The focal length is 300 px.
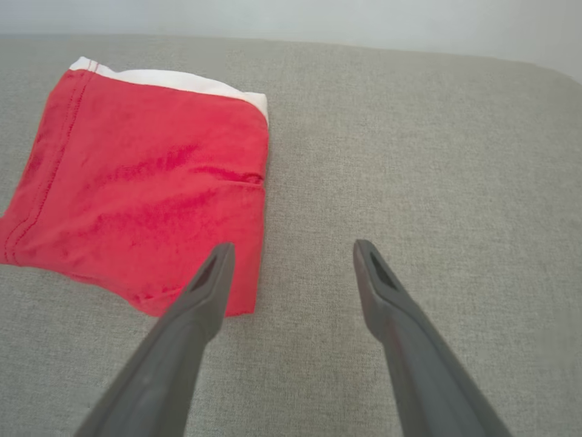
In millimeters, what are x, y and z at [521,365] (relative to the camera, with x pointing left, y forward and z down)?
(-154, 180, 98)

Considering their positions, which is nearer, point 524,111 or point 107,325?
point 107,325

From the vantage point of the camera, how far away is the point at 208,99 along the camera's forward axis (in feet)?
0.797

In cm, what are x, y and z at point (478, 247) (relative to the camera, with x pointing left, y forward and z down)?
(-14.5, 22.0, 2.2)

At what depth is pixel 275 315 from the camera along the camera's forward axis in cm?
19.7

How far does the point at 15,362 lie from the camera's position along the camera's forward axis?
18.9 cm

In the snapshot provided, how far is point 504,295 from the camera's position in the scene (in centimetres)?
20.2

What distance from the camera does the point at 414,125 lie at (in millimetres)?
287

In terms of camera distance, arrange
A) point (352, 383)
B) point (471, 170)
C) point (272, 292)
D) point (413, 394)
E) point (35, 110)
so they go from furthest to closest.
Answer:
1. point (35, 110)
2. point (471, 170)
3. point (272, 292)
4. point (352, 383)
5. point (413, 394)

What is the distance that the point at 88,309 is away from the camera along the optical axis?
202mm

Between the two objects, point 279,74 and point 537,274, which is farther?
point 279,74

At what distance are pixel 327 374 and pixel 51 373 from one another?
178mm

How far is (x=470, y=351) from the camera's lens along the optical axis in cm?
18.5

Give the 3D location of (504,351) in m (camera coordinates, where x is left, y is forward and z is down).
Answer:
(-0.144, 0.184, 0.089)

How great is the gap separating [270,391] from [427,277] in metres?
0.133

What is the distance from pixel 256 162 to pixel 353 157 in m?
0.090

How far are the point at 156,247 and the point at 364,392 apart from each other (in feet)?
0.517

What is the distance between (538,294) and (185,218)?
256 mm

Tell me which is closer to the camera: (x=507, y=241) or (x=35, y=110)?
(x=507, y=241)

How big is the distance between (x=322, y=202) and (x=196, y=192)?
9.6cm

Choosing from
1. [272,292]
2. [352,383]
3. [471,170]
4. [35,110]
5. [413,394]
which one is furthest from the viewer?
[35,110]

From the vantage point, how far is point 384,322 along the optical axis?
0.259 feet

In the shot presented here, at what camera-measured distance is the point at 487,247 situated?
0.220 meters
